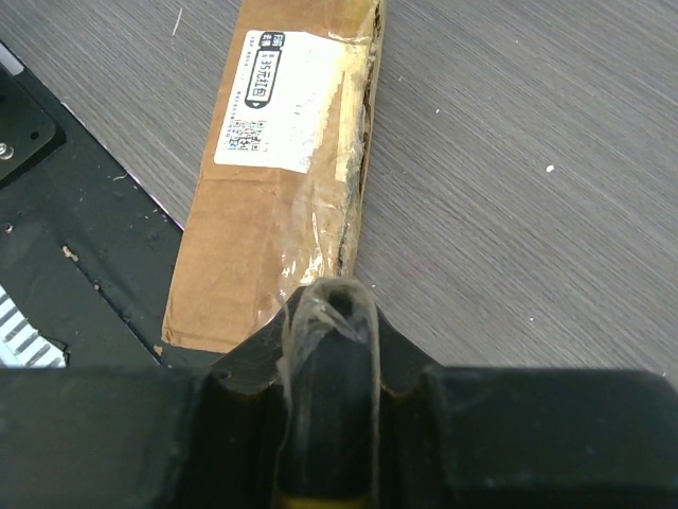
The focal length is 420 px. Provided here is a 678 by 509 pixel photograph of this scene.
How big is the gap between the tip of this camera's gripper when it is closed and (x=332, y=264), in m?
0.033

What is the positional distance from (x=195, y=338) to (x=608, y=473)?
17.1cm

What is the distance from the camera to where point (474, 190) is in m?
0.259

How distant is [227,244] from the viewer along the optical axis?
0.602ft

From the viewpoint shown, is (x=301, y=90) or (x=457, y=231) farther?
(x=457, y=231)

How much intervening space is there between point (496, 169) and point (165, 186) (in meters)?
0.213

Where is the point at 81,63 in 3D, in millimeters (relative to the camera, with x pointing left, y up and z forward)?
(188, 138, 296)

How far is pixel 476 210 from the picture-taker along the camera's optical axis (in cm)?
25.6

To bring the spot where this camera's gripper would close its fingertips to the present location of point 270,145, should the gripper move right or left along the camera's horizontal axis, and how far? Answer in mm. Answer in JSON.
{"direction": "left", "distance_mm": 29}

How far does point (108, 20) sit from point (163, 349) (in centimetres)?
24.6

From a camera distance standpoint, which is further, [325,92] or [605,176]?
[605,176]

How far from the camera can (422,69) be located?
0.282m

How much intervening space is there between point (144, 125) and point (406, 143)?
0.178 metres

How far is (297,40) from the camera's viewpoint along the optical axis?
202 mm

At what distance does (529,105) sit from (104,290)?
29.5 cm

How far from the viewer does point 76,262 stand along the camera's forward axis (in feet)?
0.843

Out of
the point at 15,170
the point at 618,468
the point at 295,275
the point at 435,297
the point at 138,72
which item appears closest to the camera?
the point at 618,468

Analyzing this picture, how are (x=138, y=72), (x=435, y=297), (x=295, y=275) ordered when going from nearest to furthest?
1. (x=295, y=275)
2. (x=435, y=297)
3. (x=138, y=72)

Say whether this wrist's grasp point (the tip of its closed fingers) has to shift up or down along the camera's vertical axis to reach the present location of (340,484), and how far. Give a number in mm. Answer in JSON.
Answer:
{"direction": "down", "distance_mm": 17}

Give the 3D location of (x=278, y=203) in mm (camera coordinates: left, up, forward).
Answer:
(28, 23, 184)

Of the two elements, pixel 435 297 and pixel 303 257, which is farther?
pixel 435 297

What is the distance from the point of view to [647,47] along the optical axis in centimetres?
27.8

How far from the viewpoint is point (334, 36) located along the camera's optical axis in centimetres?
20.2

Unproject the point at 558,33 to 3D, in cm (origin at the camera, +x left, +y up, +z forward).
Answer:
(-15.1, 15.3, 28.4)

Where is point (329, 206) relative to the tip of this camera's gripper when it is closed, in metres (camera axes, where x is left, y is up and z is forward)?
(0.002, 0.039, 0.034)

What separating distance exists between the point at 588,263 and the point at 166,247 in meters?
0.257

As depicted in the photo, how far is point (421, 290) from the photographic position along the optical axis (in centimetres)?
24.6
